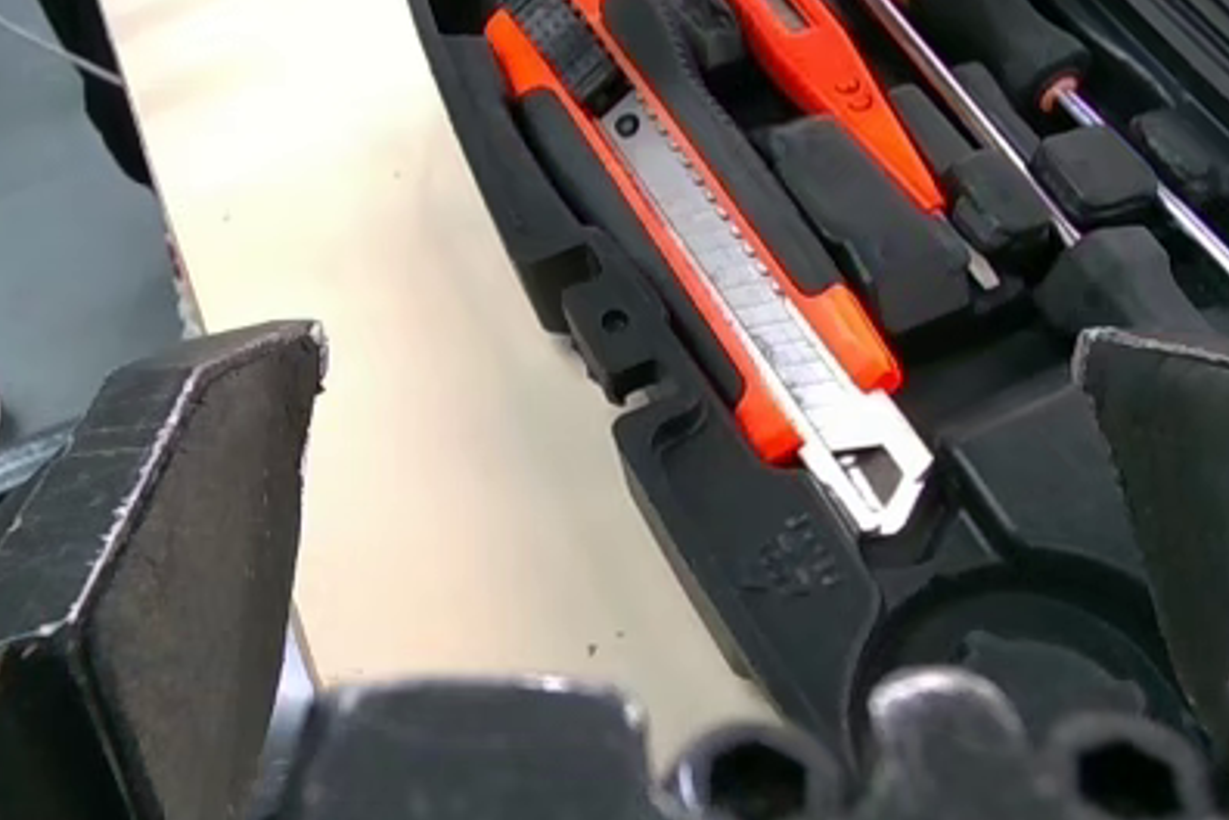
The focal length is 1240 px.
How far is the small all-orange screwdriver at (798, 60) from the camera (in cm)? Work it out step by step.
Actual size ≈ 1.8 cm
Edges: (772, 80), (841, 28)
Size in pixels = √((841 − 772)² + (80 − 28)²) = 86 px
Distance = focal length × actual size / size in pixels = 1240 × 1.8 / 86 = 26.0 cm
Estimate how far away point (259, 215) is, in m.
0.259
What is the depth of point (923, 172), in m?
0.239
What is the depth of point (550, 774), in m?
0.050
